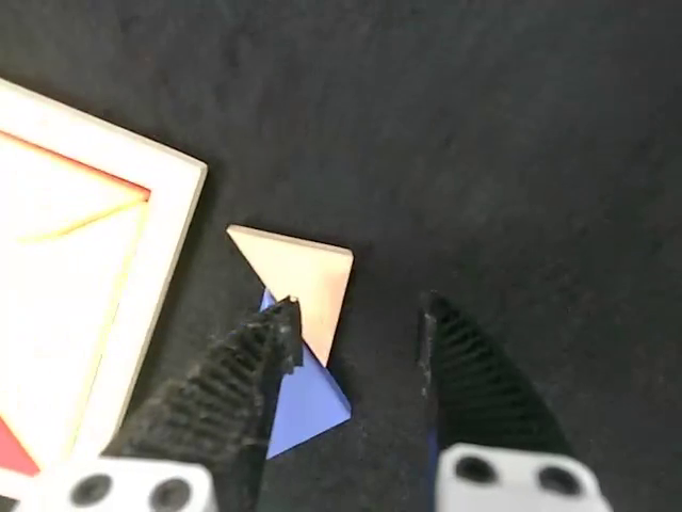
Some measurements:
Query: The pale triangle at (310, 272) is how far from the camera?
Result: 5.3 inches
Query: Can you tell if the spot at pixel (411, 217) is closer to the camera than the spot at pixel (630, 453)?
Result: yes
Query: Checking: how far is the blue triangle at (304, 400) from my camera right now?
Result: 5.9 inches
Query: Let me know the depth of the spot at pixel (165, 122).
Result: 5.1 inches
Query: What is the distance between the pale triangle at (310, 272) and the spot at pixel (630, 453), measured point to point?
Result: 5.0 inches
